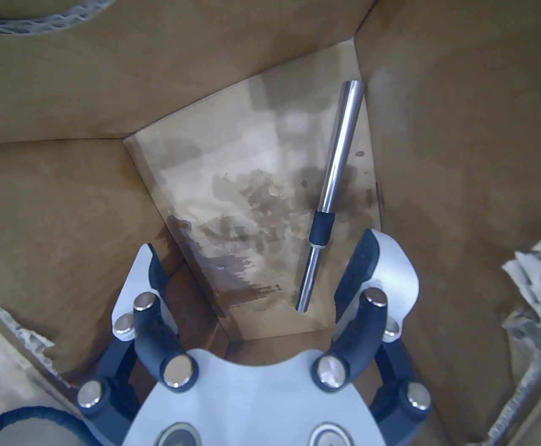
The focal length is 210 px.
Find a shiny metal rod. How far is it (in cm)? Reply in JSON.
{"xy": [338, 161], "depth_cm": 16.5}
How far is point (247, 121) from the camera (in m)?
0.177
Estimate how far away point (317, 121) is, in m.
0.172
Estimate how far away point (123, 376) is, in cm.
7.8
